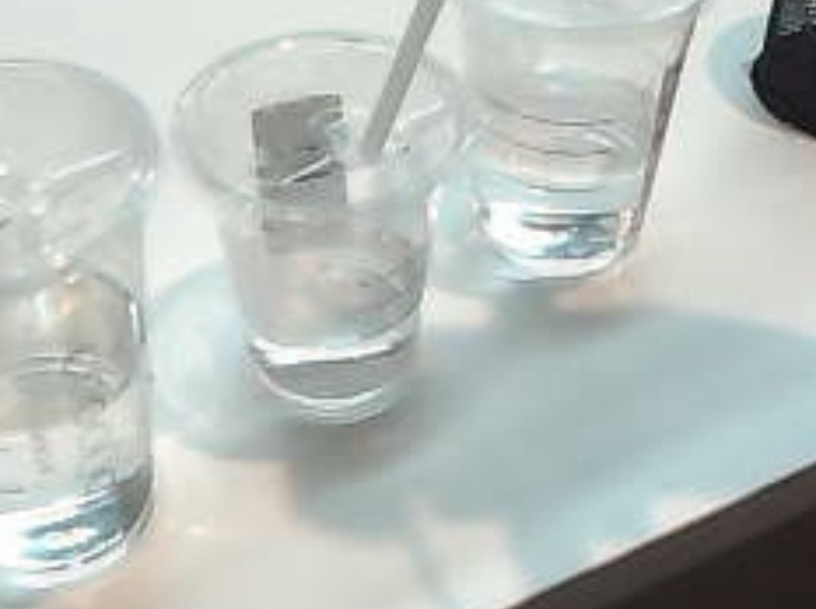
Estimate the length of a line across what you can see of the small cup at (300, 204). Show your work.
True size ≈ 11.8 cm
Edges: (263, 379), (337, 34)
Size in pixels = √((337 - 263)² + (379 - 34)²) = 353 px
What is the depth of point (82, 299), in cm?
42.0
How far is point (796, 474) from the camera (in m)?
0.517
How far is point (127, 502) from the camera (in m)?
0.492
